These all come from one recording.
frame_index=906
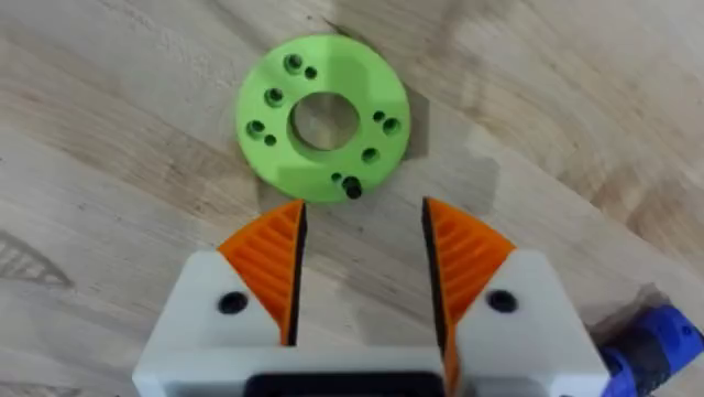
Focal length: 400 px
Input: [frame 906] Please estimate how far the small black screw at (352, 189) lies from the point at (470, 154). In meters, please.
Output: 0.079 m
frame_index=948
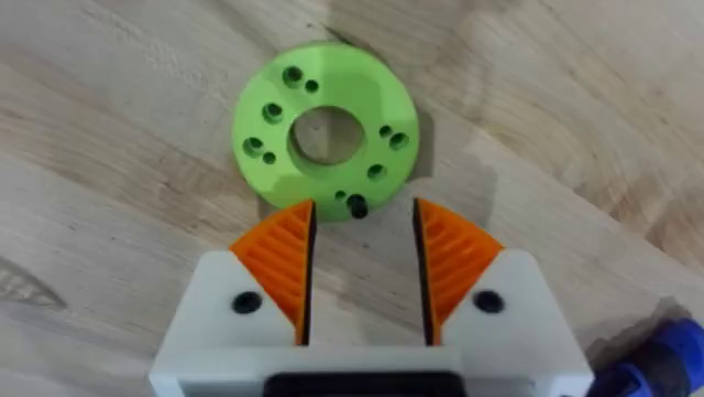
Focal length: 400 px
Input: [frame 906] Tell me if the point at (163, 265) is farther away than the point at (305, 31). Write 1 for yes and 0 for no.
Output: 1
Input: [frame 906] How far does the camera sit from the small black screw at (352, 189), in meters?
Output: 0.213 m
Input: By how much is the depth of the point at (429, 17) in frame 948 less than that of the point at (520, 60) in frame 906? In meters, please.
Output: 0.030 m
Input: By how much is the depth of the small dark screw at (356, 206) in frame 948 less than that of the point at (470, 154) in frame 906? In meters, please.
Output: 0.038 m
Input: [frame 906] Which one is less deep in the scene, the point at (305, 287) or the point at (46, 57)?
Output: The point at (46, 57)
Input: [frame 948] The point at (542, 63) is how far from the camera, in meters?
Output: 0.204 m
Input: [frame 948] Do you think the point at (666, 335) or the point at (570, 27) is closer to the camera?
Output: The point at (570, 27)
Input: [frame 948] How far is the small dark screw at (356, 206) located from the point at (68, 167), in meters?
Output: 0.152 m
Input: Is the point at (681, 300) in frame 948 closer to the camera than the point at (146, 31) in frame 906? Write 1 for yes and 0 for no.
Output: 0
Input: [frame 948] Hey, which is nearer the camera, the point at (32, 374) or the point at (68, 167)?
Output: The point at (68, 167)
